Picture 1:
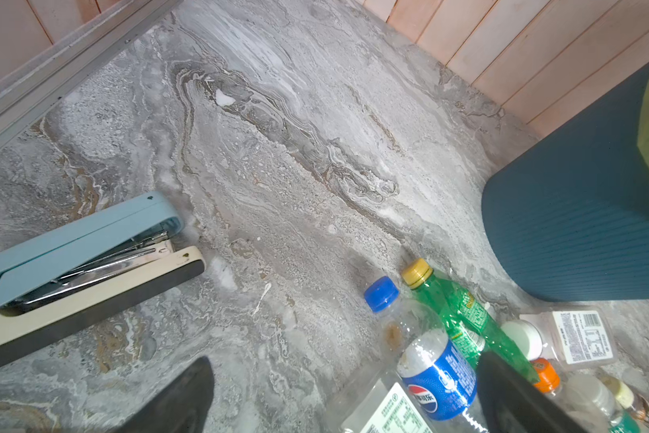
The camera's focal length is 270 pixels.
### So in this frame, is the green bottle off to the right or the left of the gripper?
right

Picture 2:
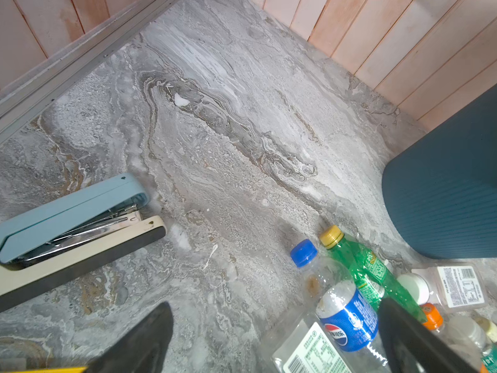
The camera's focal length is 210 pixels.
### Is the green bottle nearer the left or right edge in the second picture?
right

